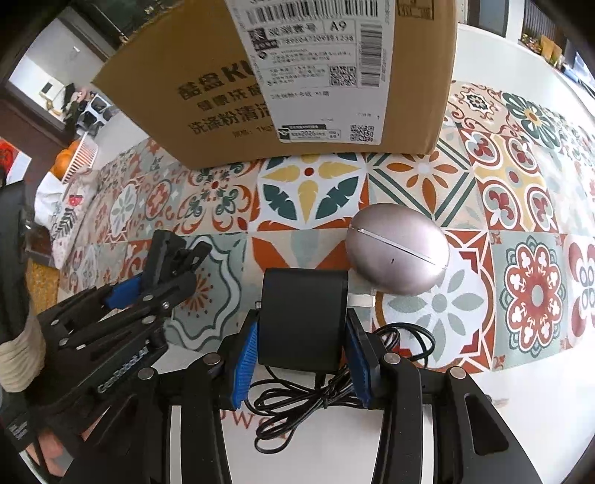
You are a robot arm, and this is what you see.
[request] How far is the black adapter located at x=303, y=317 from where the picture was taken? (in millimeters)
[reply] 107 millimeters
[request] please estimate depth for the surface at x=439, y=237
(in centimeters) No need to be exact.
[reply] 11 centimeters
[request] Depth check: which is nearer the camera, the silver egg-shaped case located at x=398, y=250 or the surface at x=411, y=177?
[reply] the silver egg-shaped case located at x=398, y=250
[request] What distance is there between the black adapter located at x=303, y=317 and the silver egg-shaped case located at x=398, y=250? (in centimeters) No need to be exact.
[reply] 6 centimeters
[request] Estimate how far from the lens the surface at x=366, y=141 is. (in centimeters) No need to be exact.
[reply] 15 centimeters
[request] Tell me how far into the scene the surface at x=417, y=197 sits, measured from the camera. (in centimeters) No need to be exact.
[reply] 15 centimeters
